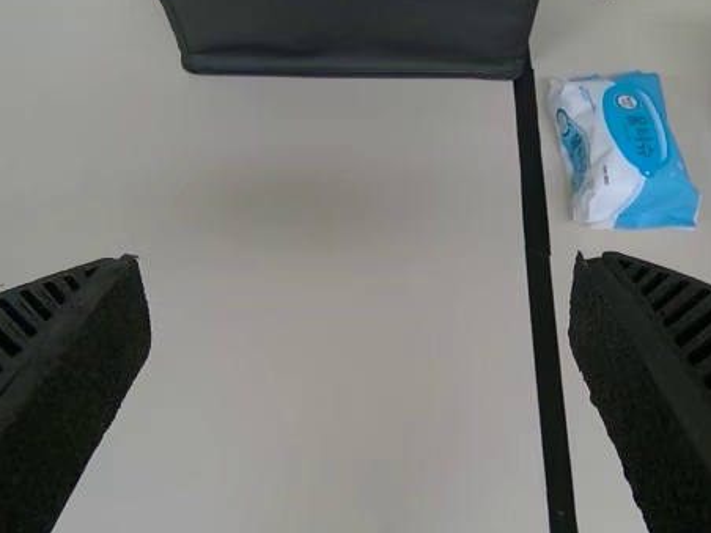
How far does the surface at <244, 307> lie from the point of view of this shot?
A: 78.7 cm B: 45.8 cm
B
What's the camera's distance to the surface at <123, 131>?
A: 102.0 cm B: 13.7 cm C: 52.2 cm D: 26.7 cm
C
Find the distance between the surface at <348, 3> and the camera.
A: 4.4 cm B: 21.1 cm C: 9.7 cm D: 46.2 cm
D
I want to know how far the surface at <280, 508> is from the camera.
A: 83.8 cm B: 40.7 cm
B
Does the surface at <329, 209> fall at a range of less than 100 cm from the camera?
A: Yes B: No
A
How far into the scene is the surface at <379, 102>, counting from the camera?
A: 82.9 cm B: 51.8 cm
B
Distance of the surface at <461, 494> from the lens?
A: 19.4 cm B: 9.4 cm C: 4.5 cm D: 40.3 cm
D
